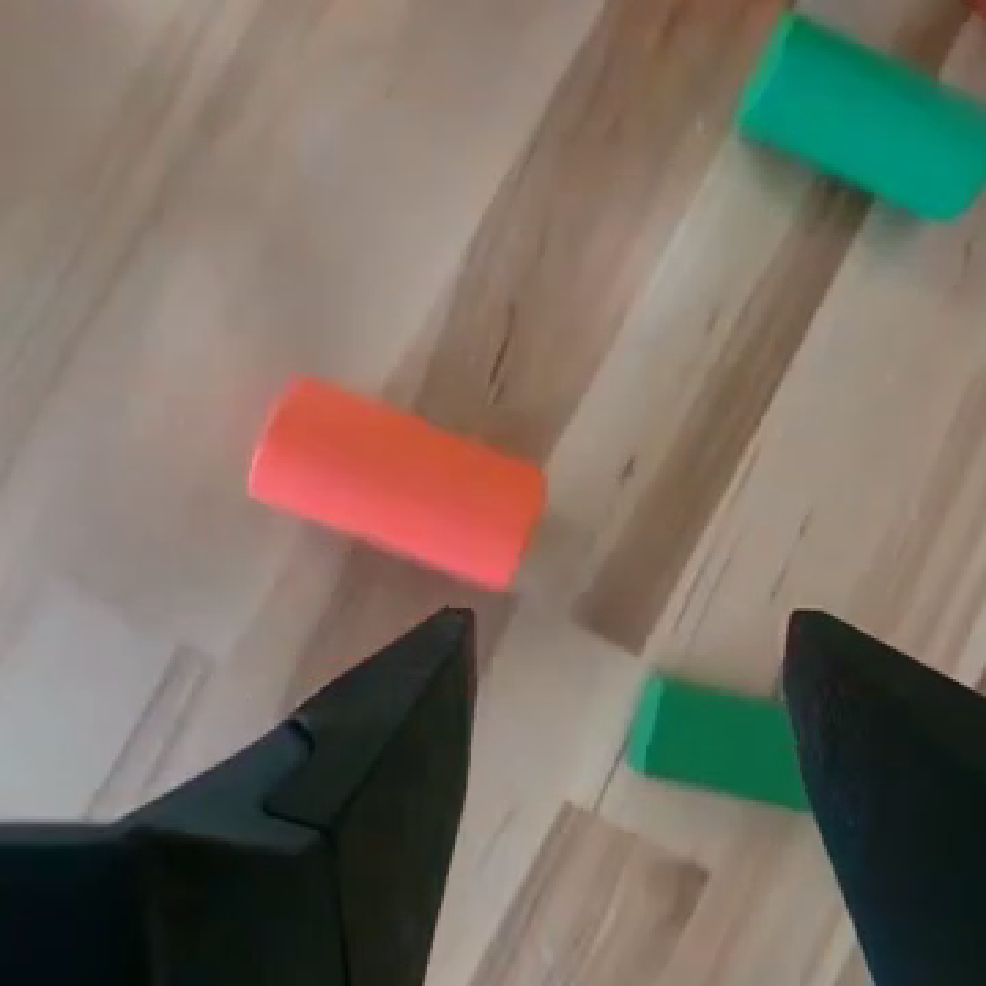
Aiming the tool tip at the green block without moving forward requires 27mm right and 73mm down.
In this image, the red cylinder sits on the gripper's left.
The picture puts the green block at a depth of 215mm.
